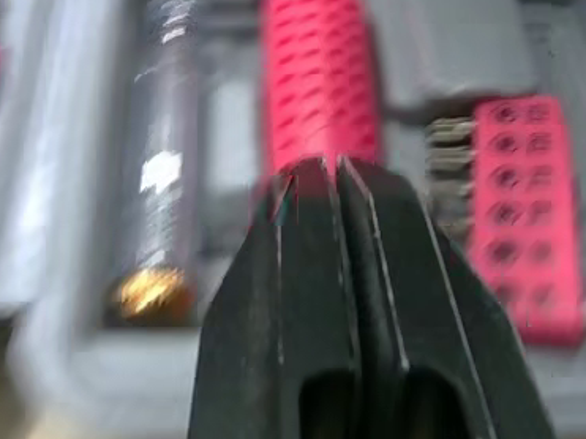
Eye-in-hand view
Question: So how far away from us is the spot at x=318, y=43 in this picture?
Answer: 122 millimetres.

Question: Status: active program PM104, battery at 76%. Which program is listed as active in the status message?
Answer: Program PM104

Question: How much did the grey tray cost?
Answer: The photo doesn't show what the tray cost, so I can't tell.

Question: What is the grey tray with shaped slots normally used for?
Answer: It is used for storing tools and keeping each one in its place.

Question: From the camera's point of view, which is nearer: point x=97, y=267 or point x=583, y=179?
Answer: Point x=97, y=267.

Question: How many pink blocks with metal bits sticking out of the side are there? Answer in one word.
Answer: One

